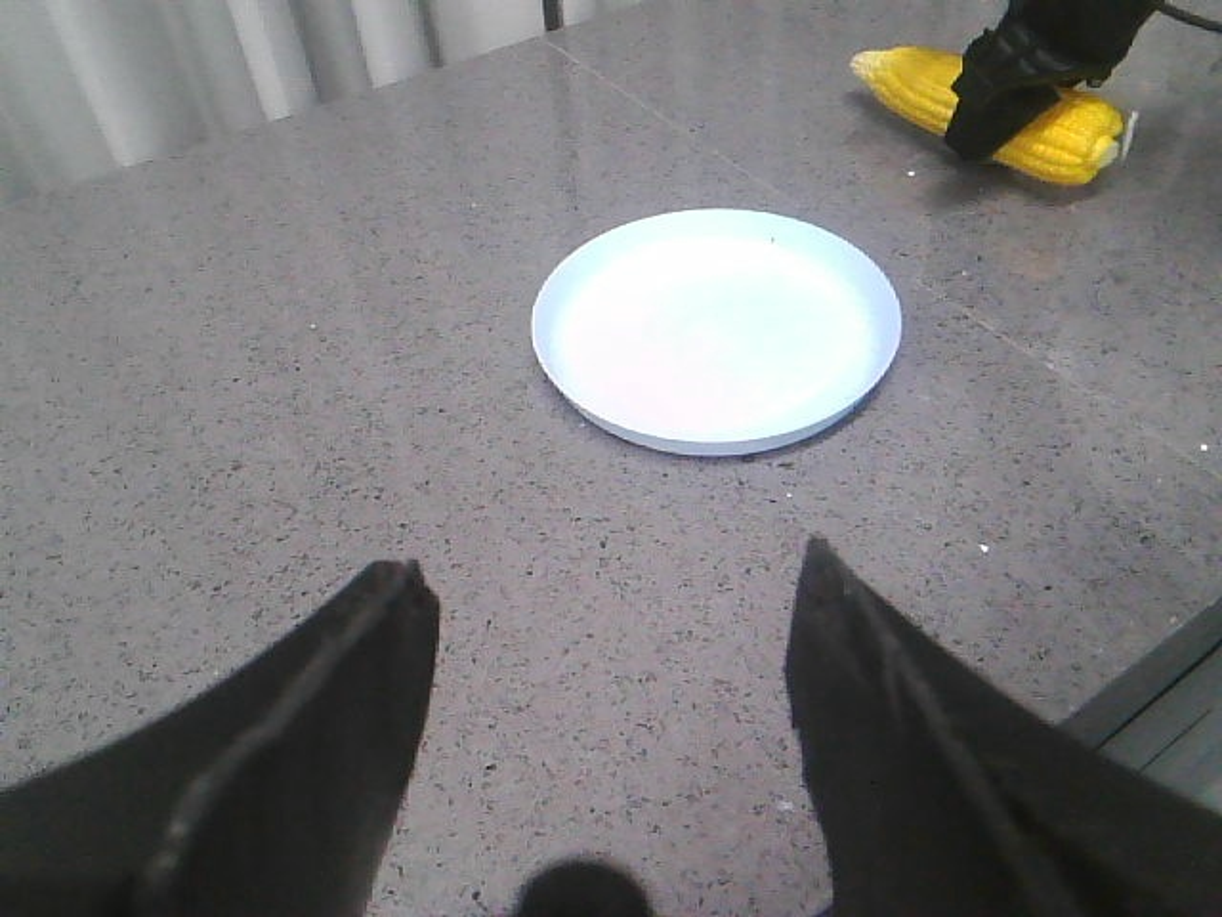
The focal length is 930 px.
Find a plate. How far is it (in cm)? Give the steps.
Pixel: (707, 333)
Endpoints: (533, 333), (900, 333)
Span in the image = 900 - 533 = 367 px
Real span ≈ 17.9 cm
Depth = focal length × real span / span in the image = 930 × 17.9 / 367 = 45.4 cm
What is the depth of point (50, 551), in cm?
41.5
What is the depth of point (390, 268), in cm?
55.1
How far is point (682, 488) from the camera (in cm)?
41.3
